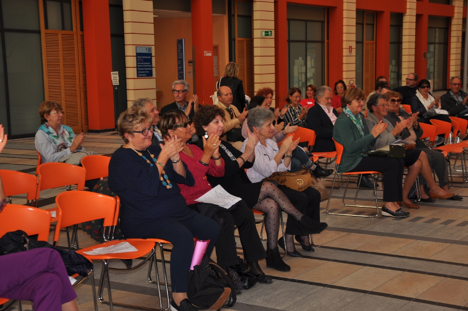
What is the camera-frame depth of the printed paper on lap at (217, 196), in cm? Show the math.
Opposite edges: (194, 199), (241, 198)
Physical span parallel to the image plane ≈ 35.1 cm
Span in pixels = √((241 − 194)² + (199 − 198)²) = 47 px
Focal length ≈ 530 px
Depth = focal length × physical span / span in pixels = 530 × 35.1 / 47 = 395.8 cm
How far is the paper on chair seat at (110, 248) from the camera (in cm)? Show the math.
Opposite edges: (83, 252), (134, 247)
Physical span parallel to the image plane ≈ 33.3 cm
Span in pixels = √((134 − 83)² + (252 − 247)²) = 51 px
Depth = focal length × physical span / span in pixels = 530 × 33.3 / 51 = 346.1 cm
